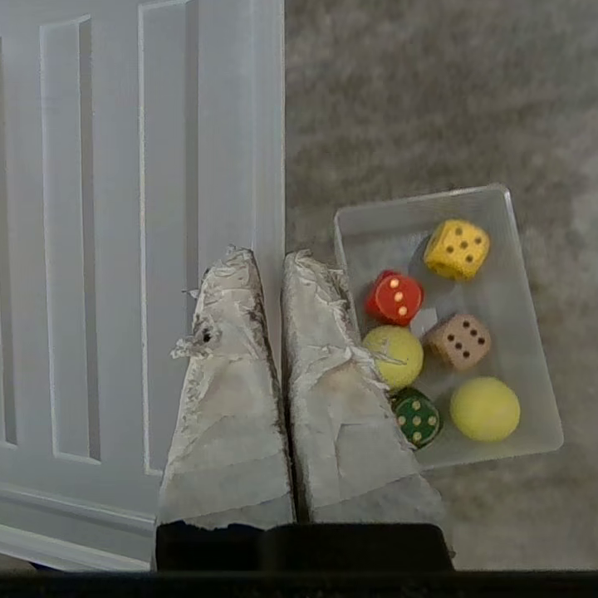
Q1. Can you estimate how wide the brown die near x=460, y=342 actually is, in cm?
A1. A gripper closing on the brown die near x=460, y=342 needs an opening of about 5.3 cm.

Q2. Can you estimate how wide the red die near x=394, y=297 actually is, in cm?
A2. A gripper closing on the red die near x=394, y=297 needs an opening of about 5.4 cm.

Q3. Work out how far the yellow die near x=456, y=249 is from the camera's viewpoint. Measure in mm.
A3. The camera sees the yellow die near x=456, y=249 at a depth of 561 mm.

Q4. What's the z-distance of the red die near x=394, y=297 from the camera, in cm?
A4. The camera is separated from the red die near x=394, y=297 by 55.8 cm.

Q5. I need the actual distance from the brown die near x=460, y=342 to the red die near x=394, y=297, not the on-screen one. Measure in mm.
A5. The segment joining the brown die near x=460, y=342 and the red die near x=394, y=297 has a length of 80 mm.

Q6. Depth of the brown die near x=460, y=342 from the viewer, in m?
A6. The z-distance from the camera to the brown die near x=460, y=342 is 0.551 m.

